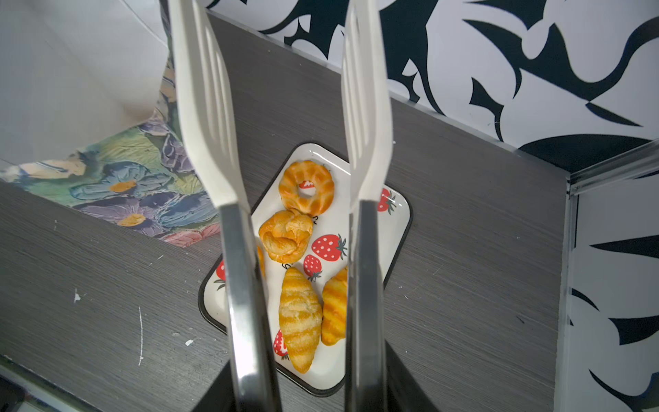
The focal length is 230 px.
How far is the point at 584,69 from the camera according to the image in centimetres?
37.0

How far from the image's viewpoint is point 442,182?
486mm

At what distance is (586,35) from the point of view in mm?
341

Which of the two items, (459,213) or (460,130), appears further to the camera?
(460,130)

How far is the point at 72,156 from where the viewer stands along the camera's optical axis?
0.160 m

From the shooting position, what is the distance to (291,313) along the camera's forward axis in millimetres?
343

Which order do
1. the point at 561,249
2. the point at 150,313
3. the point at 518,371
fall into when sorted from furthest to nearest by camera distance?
the point at 561,249 → the point at 518,371 → the point at 150,313

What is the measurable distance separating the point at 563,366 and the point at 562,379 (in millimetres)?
19

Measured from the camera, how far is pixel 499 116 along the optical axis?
1.580 ft

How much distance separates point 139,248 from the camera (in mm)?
394

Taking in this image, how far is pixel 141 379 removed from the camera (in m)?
0.343

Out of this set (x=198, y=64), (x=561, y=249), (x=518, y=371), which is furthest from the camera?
(x=561, y=249)

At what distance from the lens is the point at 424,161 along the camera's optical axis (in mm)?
496

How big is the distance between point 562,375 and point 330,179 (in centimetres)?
51.6

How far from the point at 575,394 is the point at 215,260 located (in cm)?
64.7

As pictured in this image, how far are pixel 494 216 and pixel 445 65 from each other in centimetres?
29.9

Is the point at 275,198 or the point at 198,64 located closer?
the point at 198,64

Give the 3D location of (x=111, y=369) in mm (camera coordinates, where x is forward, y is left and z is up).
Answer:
(343, 306, -225)

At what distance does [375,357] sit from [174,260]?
424 millimetres

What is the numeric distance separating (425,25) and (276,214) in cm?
41.3

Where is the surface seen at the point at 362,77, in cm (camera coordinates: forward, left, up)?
(7.9, -1.5, 4.2)

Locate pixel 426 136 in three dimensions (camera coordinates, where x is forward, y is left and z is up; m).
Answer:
(0.516, -0.244, 0.150)

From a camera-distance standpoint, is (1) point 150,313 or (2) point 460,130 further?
(2) point 460,130
